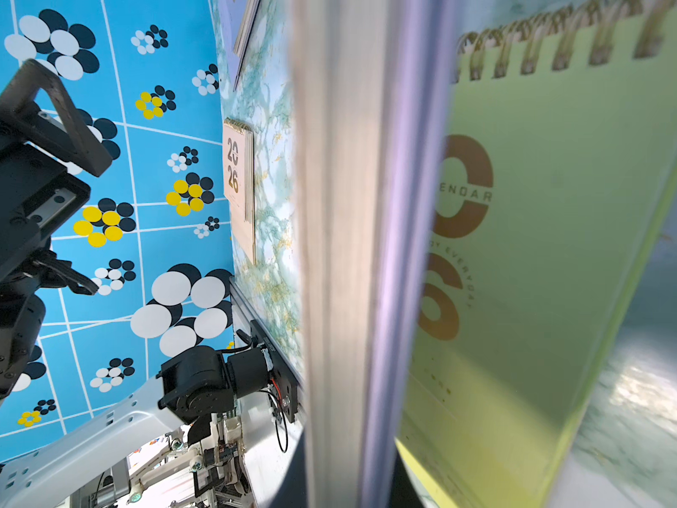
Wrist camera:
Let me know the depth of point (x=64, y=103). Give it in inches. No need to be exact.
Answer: ~7 inches
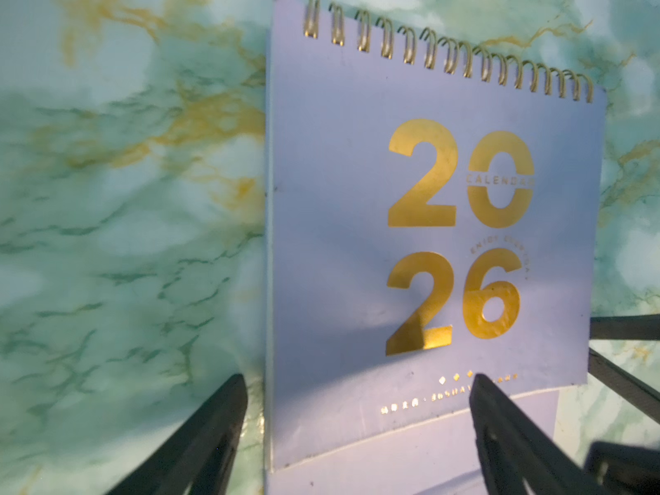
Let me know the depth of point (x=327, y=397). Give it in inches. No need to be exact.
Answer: ~4 inches
